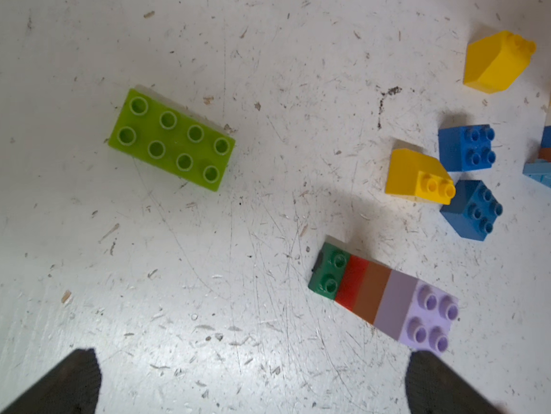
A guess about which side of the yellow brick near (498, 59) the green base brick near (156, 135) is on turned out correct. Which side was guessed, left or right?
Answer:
Left
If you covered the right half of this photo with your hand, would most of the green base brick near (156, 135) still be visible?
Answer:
Yes
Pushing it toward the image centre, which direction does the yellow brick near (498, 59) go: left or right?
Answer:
Left
